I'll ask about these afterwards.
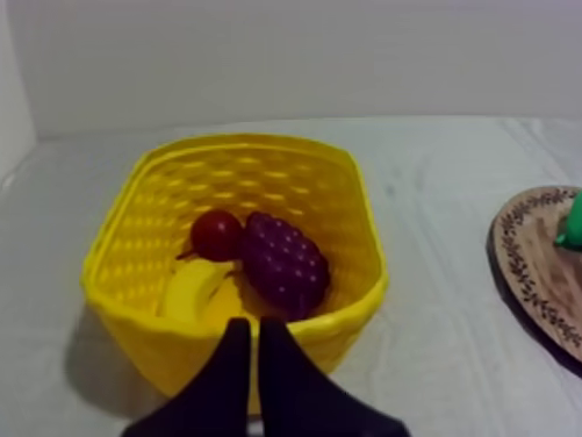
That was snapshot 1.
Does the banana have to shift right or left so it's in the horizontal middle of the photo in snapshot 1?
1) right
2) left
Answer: 1
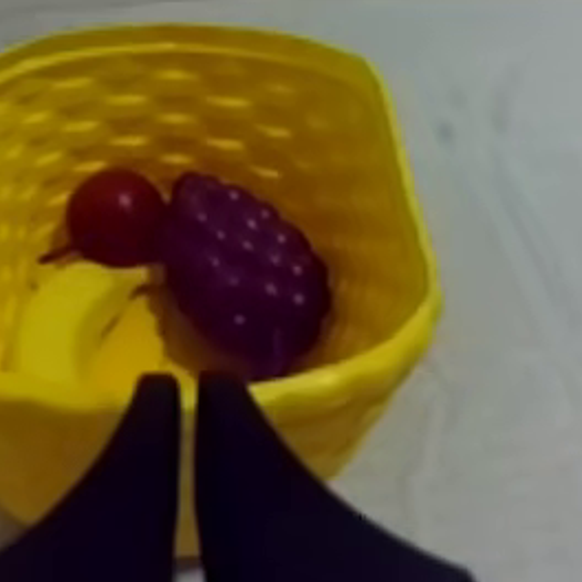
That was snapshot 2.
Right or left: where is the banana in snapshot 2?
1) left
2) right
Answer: 1
